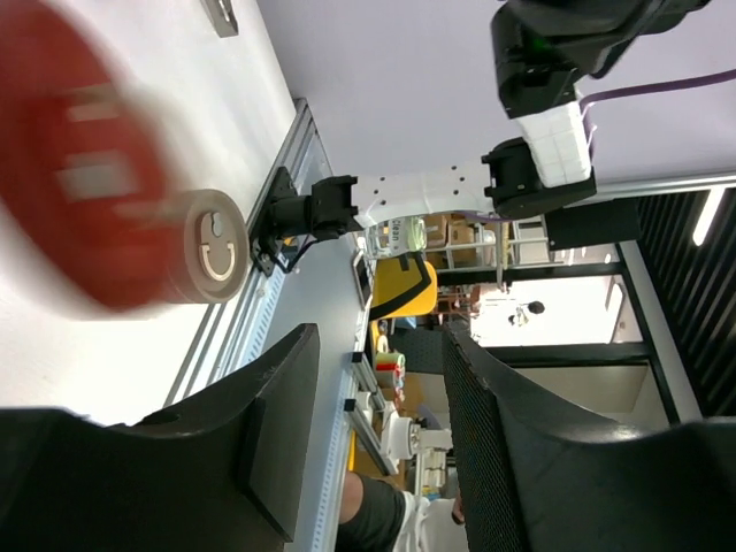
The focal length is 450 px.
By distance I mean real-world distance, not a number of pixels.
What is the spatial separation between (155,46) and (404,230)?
765mm

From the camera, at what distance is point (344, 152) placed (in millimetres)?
992

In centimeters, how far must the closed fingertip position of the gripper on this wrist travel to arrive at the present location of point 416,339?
409.6

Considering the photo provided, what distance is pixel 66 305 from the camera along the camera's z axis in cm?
35.3

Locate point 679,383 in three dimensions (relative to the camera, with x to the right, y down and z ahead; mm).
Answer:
(2612, 913, 3802)

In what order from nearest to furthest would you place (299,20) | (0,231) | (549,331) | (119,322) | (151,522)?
(151,522)
(0,231)
(119,322)
(299,20)
(549,331)

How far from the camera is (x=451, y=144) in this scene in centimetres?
94.8

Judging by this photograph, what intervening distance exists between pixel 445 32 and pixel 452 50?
0.033 meters

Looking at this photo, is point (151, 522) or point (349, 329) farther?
point (349, 329)

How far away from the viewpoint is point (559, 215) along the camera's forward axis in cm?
110.5

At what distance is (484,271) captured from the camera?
194.56 inches

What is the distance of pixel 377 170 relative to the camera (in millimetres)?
1025

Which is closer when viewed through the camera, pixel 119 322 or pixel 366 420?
pixel 119 322

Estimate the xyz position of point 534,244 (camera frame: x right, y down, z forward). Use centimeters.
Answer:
(168.6, -34.1, 471.5)

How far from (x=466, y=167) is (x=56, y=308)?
0.478 m

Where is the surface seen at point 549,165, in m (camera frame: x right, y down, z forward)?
(0.192, -0.123, 0.490)

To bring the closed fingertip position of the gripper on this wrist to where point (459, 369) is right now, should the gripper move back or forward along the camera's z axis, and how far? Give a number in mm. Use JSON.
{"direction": "back", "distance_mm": 35}

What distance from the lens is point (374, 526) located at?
1.132 m

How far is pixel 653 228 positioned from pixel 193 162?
4.757 metres

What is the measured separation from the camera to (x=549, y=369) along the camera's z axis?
431.6 centimetres

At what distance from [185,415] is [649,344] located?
4.784 m

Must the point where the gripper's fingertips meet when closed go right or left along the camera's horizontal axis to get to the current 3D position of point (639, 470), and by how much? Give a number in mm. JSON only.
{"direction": "right", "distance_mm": 23}

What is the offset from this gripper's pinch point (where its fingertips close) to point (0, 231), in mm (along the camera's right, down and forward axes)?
(-260, -50, 159)

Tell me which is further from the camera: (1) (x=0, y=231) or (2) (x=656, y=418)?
(2) (x=656, y=418)

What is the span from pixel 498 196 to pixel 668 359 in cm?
422.1

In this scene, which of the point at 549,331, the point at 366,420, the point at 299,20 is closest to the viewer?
the point at 299,20

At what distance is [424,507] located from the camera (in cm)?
122.5
